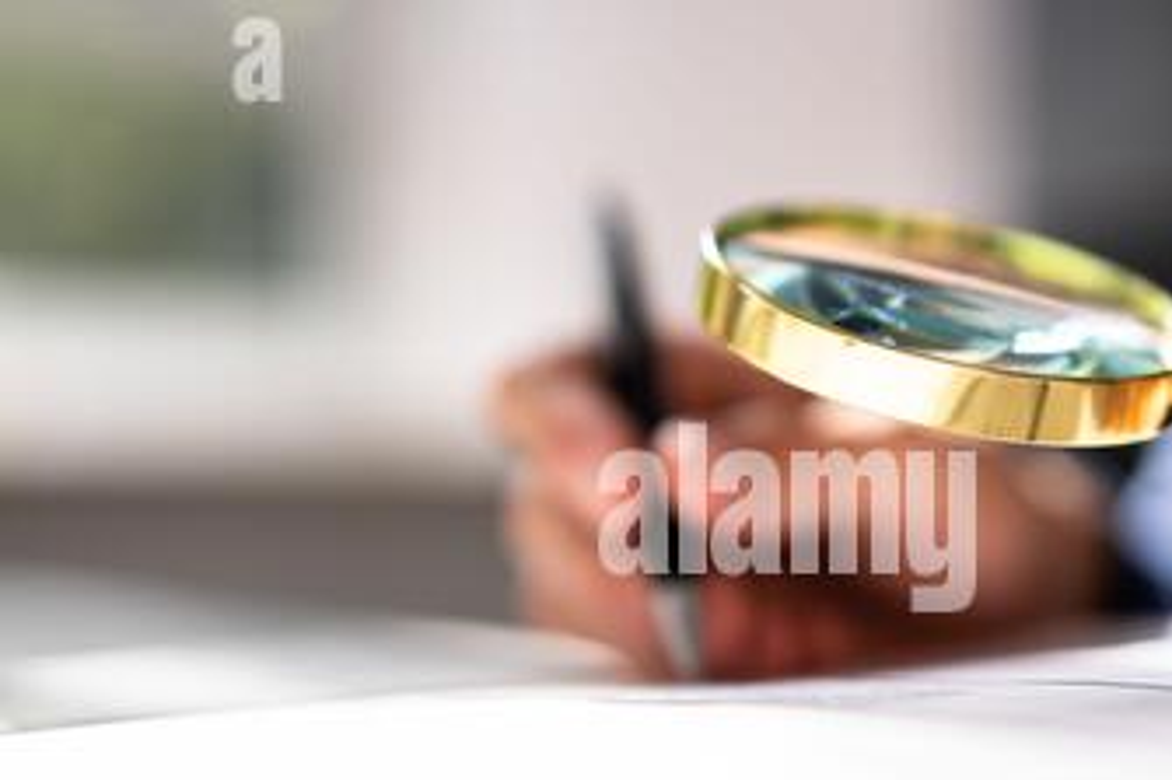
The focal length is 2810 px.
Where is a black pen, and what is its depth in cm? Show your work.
Position in the image: (645, 414)
Opposite edges: (606, 201), (687, 676)
Apparent size = √((687 - 606)² + (676 - 201)²) = 482 px
Physical size ≈ 10.0 cm
Distance from the camera = focal length × physical size / apparent size = 2810 × 10.0 / 482 = 58.3 cm
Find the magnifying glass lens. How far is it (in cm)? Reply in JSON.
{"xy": [946, 309], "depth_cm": 44.5}
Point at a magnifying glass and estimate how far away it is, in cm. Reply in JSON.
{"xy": [967, 327], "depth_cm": 43.7}
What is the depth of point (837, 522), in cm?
59.1
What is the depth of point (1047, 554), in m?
0.649
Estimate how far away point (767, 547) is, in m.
0.583
